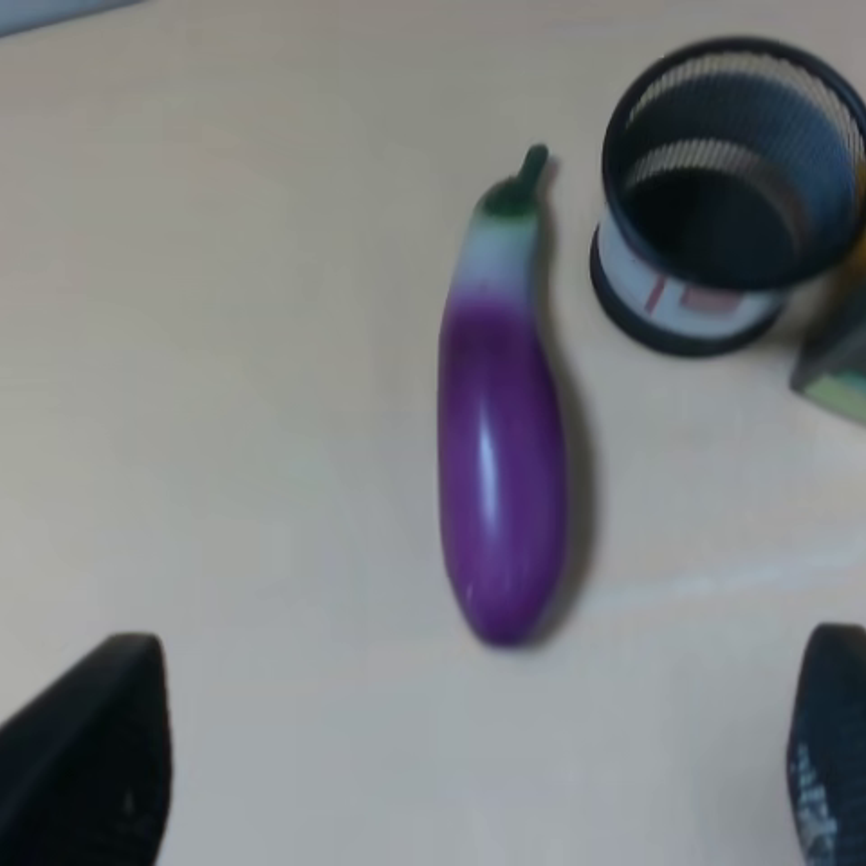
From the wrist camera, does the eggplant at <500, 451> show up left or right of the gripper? right
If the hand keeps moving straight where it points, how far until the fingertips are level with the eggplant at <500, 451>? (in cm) roughly 25.9 centimeters
